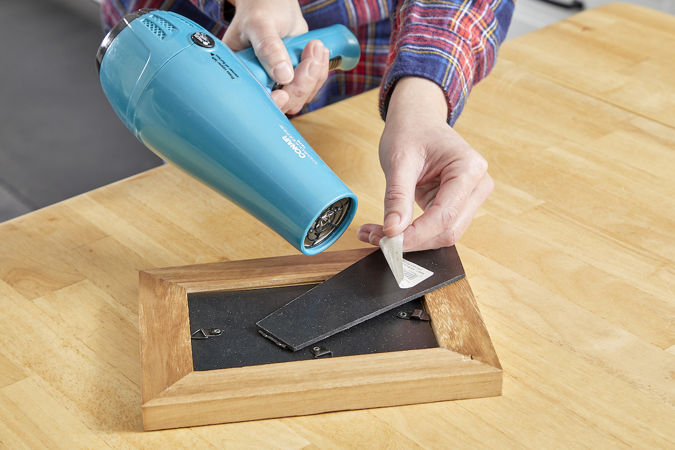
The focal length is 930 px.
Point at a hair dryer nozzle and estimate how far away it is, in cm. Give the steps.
Location: (327, 222)
Opposite edges: (305, 247), (350, 198)
Apparent size = √((350 - 305)² + (247 - 198)²) = 67 px
Actual size ≈ 4.9 cm
Distance = focal length · actual size / apparent size = 930 · 4.9 / 67 = 68.0 cm
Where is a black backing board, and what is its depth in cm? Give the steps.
Location: (266, 351)
Opposite edges: (189, 327), (432, 333)
Apparent size = √((432 - 189)² + (333 - 327)²) = 243 px
Actual size ≈ 16.7 cm
Distance = focal length · actual size / apparent size = 930 · 16.7 / 243 = 63.9 cm
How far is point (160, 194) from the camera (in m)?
0.81
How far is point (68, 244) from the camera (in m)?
0.75
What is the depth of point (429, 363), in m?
0.61
